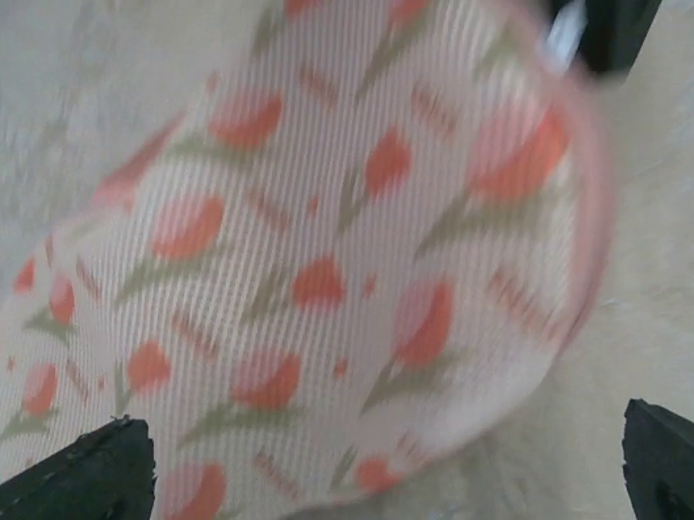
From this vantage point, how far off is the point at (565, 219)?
~4.5 in
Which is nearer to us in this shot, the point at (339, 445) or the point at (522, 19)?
The point at (522, 19)
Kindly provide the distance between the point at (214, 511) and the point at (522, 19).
~7.5 in
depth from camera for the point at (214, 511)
~7.6 in
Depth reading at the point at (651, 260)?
~7.1 in
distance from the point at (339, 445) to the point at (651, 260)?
~5.1 in
